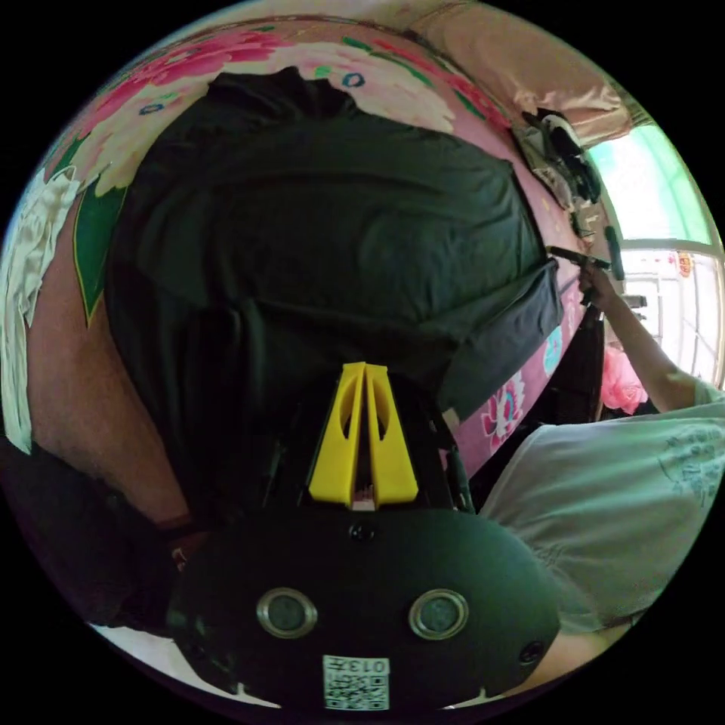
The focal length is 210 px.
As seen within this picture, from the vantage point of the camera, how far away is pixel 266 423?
0.507ft

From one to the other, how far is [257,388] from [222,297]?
0.07 m

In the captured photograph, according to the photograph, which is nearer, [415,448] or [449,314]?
[415,448]

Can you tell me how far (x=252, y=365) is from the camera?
14.7 cm

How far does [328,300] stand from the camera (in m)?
0.17

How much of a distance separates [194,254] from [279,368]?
11.8cm

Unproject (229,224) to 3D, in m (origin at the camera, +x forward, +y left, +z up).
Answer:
(0.130, 0.111, 0.119)

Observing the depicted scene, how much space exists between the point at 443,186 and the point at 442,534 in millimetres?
359

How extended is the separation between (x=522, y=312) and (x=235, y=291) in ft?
1.38

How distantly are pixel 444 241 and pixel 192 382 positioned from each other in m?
0.29

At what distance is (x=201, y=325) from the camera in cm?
12.5

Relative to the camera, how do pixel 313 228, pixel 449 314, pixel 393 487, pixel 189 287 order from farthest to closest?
pixel 449 314
pixel 313 228
pixel 189 287
pixel 393 487

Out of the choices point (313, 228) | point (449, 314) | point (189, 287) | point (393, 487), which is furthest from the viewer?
point (449, 314)

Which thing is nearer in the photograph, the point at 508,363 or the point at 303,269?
the point at 303,269

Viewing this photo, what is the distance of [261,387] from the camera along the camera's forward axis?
5.96 inches

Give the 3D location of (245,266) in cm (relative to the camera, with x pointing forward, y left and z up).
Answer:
(14.0, 9.3, 8.0)

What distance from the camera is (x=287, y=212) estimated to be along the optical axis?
148mm

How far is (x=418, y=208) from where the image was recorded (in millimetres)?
204

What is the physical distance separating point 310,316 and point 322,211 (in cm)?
10.1

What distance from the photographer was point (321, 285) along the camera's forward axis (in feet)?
0.55

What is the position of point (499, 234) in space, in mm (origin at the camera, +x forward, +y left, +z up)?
(275, -230, 229)

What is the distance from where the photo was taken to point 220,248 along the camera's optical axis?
0.13 m

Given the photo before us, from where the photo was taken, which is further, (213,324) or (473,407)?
(473,407)
